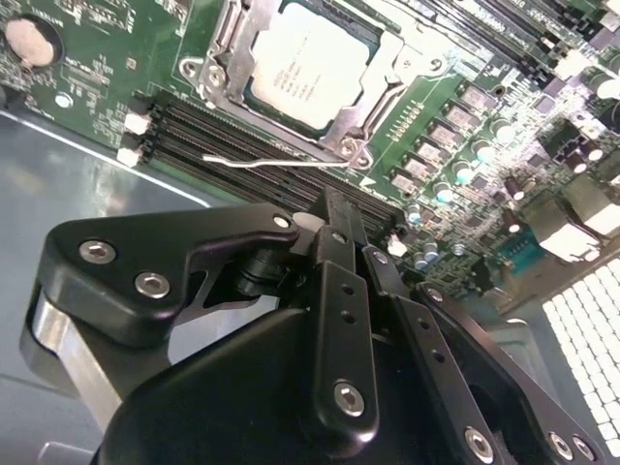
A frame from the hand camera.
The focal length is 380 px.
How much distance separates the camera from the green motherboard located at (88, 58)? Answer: 178 mm
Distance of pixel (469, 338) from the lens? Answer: 104 mm
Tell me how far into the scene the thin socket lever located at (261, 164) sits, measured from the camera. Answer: 206 mm
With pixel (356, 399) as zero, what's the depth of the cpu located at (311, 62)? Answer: 100 mm
